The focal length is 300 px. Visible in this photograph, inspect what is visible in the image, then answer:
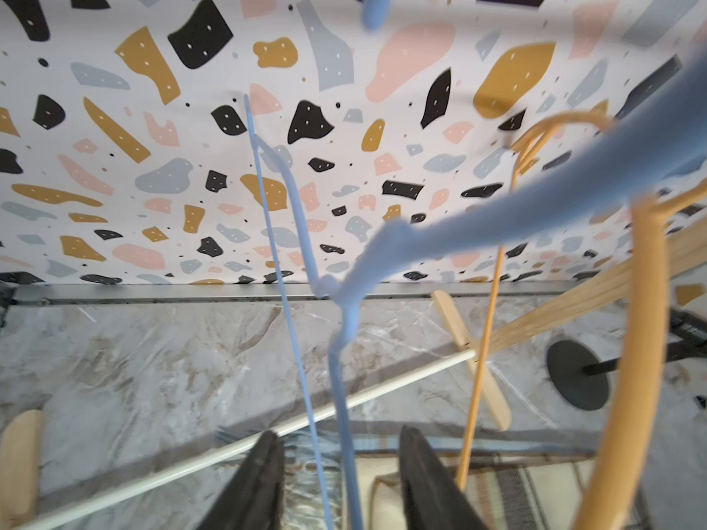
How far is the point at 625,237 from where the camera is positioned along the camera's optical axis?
20.92 inches

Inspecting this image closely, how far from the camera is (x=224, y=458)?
0.34 meters

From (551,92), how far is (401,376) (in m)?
0.35

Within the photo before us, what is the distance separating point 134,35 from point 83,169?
139mm

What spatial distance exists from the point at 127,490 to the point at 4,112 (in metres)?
0.35

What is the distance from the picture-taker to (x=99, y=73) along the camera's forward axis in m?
0.21

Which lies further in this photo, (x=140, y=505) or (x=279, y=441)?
(x=140, y=505)

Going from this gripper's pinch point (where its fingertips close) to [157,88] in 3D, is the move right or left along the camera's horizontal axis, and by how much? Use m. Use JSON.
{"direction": "left", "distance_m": 0.145}

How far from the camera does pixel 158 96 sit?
0.23 meters

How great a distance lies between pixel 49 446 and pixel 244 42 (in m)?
0.44

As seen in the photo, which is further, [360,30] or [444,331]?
[444,331]

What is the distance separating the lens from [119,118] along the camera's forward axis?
236mm

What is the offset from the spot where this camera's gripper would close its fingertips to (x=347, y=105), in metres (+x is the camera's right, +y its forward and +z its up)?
(-0.002, 0.167, 0.182)

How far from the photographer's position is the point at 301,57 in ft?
0.74

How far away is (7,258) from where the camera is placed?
34.8 cm

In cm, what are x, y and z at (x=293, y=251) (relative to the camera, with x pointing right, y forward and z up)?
(-8.8, 42.6, 1.8)

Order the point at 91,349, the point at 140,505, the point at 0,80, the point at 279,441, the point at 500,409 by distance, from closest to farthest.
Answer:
the point at 279,441 < the point at 0,80 < the point at 140,505 < the point at 91,349 < the point at 500,409

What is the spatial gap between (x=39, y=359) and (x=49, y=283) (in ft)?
0.35

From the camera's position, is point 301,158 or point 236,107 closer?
point 236,107

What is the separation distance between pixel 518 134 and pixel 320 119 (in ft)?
0.68

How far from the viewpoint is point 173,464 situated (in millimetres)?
334

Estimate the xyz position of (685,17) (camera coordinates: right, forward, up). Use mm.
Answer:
(260, 251, 182)

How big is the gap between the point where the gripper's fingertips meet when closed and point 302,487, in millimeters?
322

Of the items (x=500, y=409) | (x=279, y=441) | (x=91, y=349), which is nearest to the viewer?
(x=279, y=441)

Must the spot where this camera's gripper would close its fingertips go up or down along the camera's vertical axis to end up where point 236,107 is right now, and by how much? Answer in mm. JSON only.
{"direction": "up", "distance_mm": 175}

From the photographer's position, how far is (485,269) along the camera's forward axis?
22.01 inches

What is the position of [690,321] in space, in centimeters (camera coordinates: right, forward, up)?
(40.0, 36.6, -6.3)
